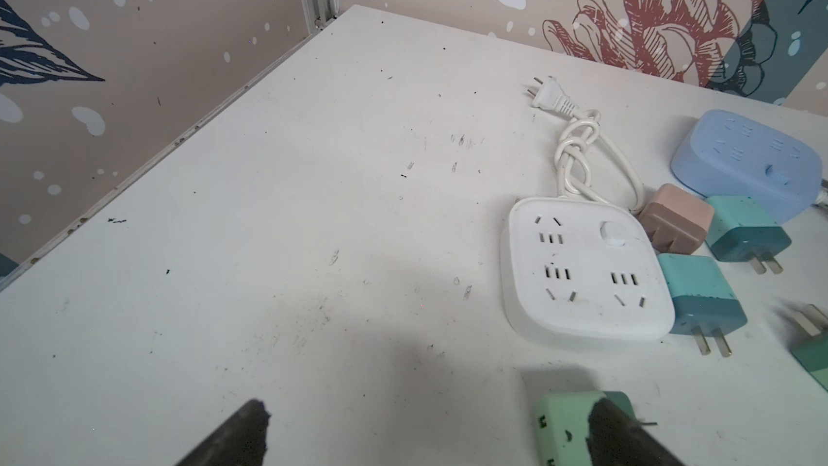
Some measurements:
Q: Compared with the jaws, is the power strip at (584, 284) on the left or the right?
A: Right.
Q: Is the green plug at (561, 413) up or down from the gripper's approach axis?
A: Down.
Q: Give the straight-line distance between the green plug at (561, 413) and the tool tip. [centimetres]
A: 10.5 cm.
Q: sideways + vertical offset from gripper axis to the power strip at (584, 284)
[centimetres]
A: Right by 10.0 cm; down by 3.2 cm.
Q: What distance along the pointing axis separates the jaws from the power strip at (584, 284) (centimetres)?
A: 10.3 cm.
